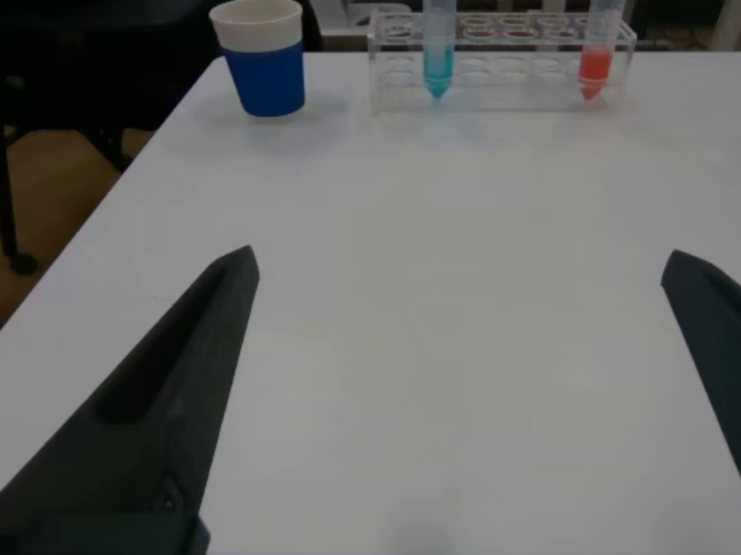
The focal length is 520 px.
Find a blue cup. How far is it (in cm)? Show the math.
Location: (256, 24)
Opposite edges: (228, 61), (301, 59)
Span in the image = sqrt((301 - 228)^2 + (61 - 59)^2) = 73 px
Physical span ≈ 6.2 cm
Depth = focal length * physical span / span in the image = 520 * 6.2 / 73 = 44.2 cm
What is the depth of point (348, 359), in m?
0.283
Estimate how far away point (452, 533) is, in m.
0.217
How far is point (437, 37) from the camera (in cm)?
45.2
